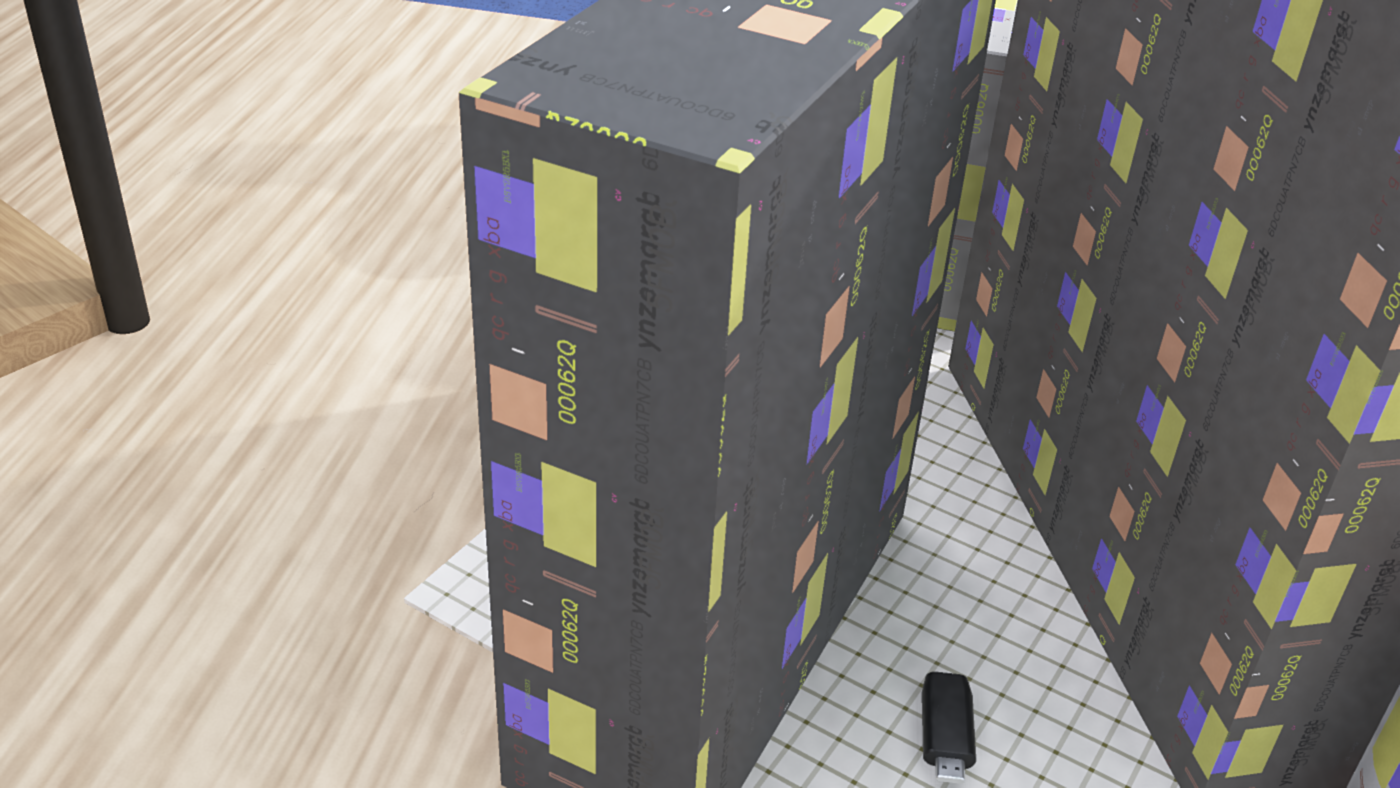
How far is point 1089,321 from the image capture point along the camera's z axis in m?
0.441

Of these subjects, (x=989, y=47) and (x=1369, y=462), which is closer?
(x=1369, y=462)

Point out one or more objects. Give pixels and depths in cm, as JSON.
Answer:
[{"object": "plug", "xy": [948, 725], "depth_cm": 41.5}]

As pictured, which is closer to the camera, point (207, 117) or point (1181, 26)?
point (1181, 26)

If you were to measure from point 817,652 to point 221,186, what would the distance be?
38.1 centimetres

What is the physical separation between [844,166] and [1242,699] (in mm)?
183

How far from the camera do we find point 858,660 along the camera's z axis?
44.3cm

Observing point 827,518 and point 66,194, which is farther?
point 66,194

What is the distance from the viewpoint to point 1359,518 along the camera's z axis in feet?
1.103

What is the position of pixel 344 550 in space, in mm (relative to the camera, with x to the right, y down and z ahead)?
(-118, 52, 473)

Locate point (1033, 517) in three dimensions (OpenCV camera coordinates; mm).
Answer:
(116, 43, 496)

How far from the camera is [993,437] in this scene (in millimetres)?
526

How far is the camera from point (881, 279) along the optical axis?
364mm

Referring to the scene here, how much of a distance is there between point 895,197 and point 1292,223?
93mm

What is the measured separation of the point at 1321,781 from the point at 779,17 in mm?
268

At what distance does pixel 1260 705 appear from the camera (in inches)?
14.79

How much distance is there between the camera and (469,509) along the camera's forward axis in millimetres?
492

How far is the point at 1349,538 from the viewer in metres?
0.340
